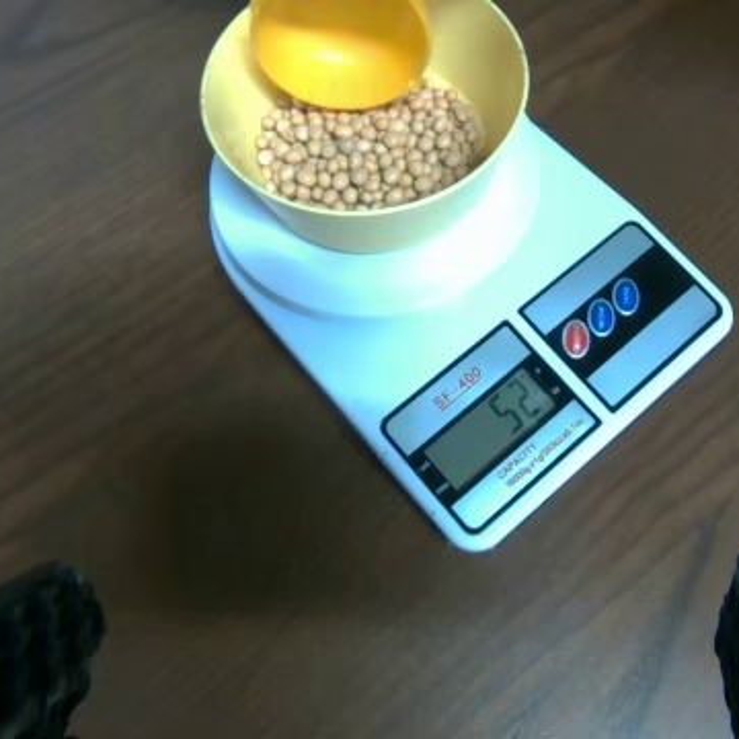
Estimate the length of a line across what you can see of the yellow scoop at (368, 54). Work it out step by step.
Physical size ~ 6.7 cm
Edges: (255, 54), (430, 54)
Size in pixels = 430 - 255 = 175 px
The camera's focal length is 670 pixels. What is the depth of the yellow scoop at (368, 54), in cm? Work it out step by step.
Distance = focal length * physical size / size in pixels = 670 * 6.7 / 175 = 25.7 cm
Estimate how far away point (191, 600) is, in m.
0.252
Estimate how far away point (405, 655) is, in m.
0.242
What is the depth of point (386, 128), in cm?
27.1
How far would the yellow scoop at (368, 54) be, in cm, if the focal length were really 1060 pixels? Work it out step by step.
Distance = focal length * physical size / size in pixels = 1060 * 6.7 / 175 = 40.6 cm
